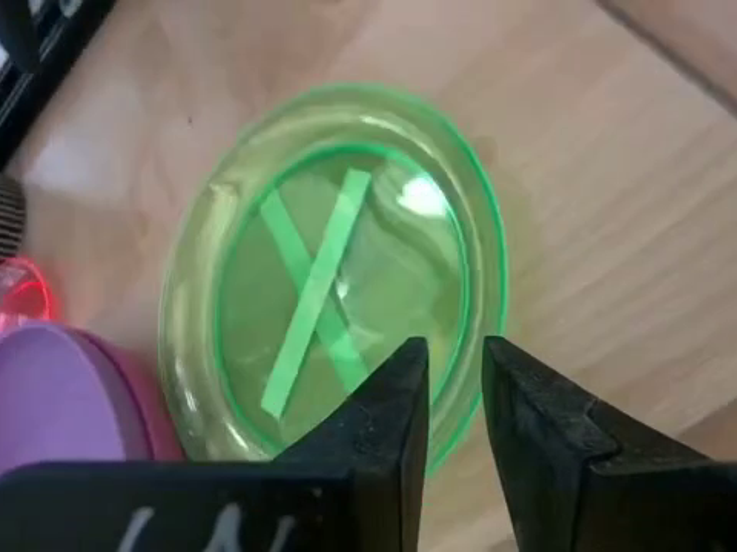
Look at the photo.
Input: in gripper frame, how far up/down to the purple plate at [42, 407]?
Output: Down 9.0 cm.
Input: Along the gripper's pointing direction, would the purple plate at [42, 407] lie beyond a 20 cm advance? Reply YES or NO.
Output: NO.
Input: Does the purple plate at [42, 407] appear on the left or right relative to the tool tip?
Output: Left.
